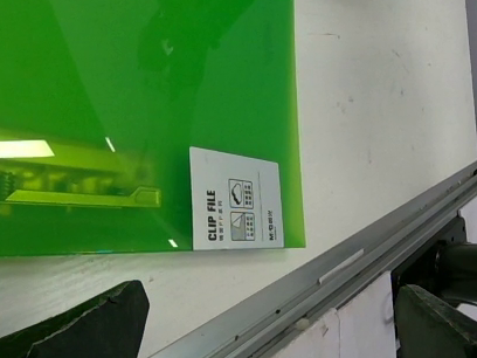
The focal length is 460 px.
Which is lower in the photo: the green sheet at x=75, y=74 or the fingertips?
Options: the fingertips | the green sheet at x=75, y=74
the fingertips
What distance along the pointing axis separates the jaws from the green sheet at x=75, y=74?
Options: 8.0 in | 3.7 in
3.7 in
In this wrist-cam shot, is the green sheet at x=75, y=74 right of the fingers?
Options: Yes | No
No
